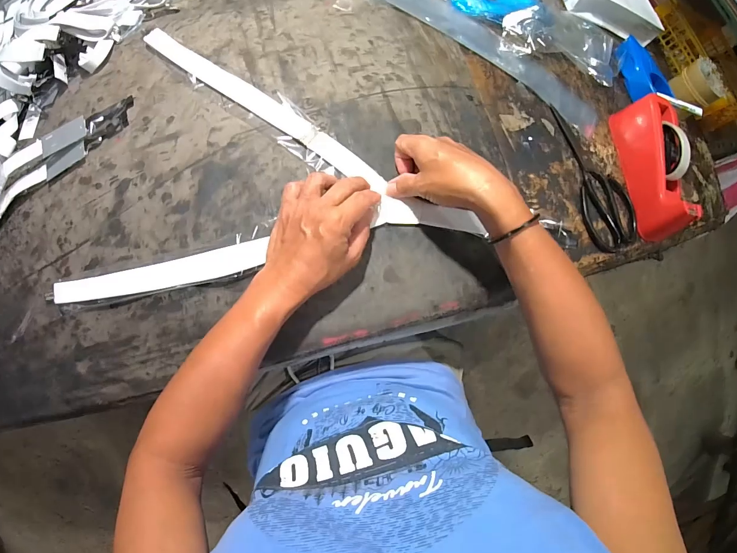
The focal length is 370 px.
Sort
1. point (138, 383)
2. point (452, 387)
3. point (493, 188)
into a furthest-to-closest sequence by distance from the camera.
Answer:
point (452, 387) → point (138, 383) → point (493, 188)

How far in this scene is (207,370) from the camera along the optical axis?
291 mm

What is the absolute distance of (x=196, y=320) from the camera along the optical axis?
0.37 meters

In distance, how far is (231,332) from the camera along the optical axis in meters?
0.32

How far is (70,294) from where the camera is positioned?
344mm

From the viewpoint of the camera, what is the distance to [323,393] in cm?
40.3

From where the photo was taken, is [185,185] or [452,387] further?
[452,387]

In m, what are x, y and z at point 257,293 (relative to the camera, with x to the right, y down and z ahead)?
(-0.104, 0.015, 0.336)

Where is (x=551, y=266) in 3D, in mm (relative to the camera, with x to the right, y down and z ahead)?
(159, -12, 290)

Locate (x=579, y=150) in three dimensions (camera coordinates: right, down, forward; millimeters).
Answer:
(305, -184, 443)

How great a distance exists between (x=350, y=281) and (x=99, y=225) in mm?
326

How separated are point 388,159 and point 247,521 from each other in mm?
397

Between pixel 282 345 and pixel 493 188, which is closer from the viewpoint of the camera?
pixel 493 188

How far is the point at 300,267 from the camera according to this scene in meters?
0.34

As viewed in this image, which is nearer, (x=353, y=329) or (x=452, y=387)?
(x=353, y=329)

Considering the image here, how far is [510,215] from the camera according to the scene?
12.05 inches

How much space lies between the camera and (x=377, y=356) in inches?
18.39

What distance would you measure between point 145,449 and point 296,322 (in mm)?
204

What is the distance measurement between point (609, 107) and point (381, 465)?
625 millimetres

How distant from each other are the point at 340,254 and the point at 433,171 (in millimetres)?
121

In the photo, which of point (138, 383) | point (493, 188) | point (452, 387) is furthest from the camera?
point (452, 387)

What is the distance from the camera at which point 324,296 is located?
1.288 ft

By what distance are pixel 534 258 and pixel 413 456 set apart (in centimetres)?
19.9
